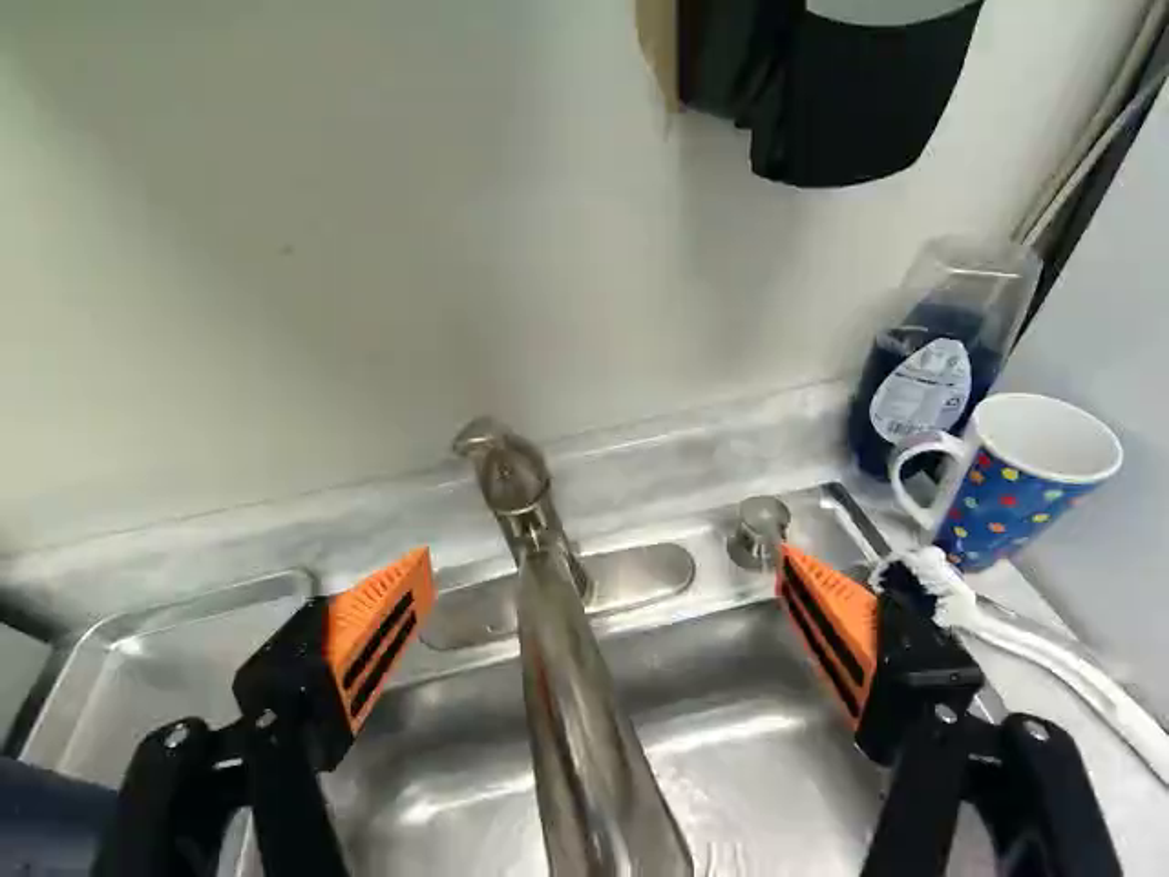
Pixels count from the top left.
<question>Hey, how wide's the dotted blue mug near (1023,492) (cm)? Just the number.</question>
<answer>9.7</answer>
